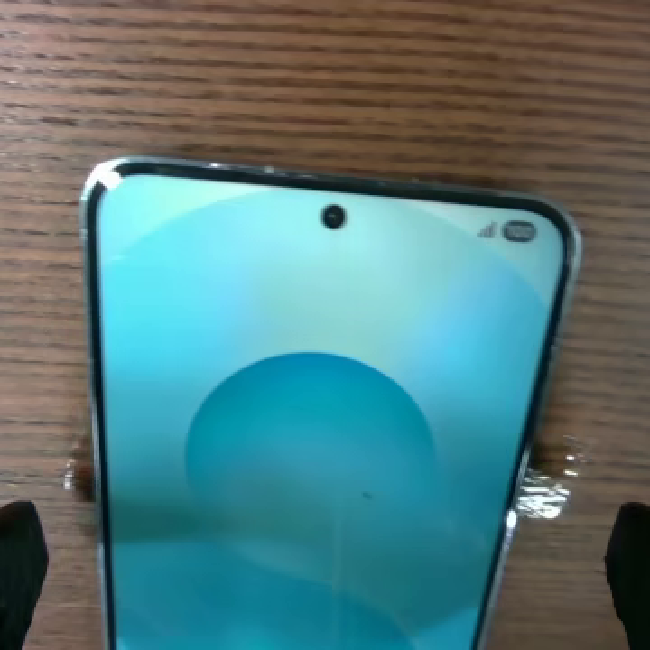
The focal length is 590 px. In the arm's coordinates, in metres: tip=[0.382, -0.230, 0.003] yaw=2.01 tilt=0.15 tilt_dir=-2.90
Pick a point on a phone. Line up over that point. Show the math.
Phone: pixel (324, 362)
Where the gripper would land: (327, 518)
Gap right in the picture ≈ -0.001 m
Gap up in the picture ≈ 0.029 m
Picture right, in the arm's axes = (cos(yaw), sin(yaw)) = (cos(2.01), sin(2.01)) = (-0.425, 0.905)
Picture up, in the arm's axes = (-sin(yaw), cos(yaw)) = (-0.905, -0.425)
Move = gap right × picture right + gap up × picture up = -0.001 × (-0.425, 0.905) + 0.029 × (-0.905, -0.425) = (-0.026, -0.013) m
Target = tip + move = (0.382, -0.230) + (-0.026, -0.013) = (0.356, -0.243) m
Distance to move = √((-0.026)² + (-0.013)²) = 0.029 m
Lined up to begin with (within 0.02 m)? 0.029 ≥ 0.02, so no
